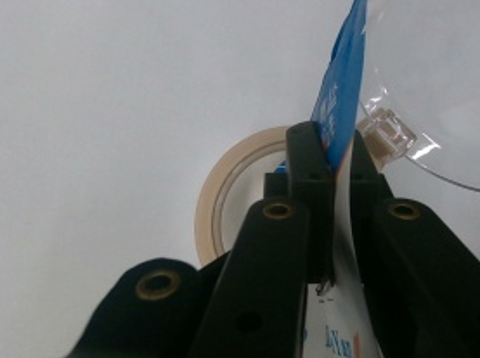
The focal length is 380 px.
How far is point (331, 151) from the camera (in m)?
0.095
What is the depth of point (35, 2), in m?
0.232
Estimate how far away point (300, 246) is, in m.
0.068
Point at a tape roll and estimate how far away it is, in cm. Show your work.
Location: (229, 192)
Edge pixels: (196, 247), (272, 128)
Apparent span = sqrt((272 - 196)^2 + (247 - 128)^2) = 141 px
Physical span ≈ 5.4 cm
Depth = focal length * physical span / apparent span = 380 * 5.4 / 141 = 14.6 cm
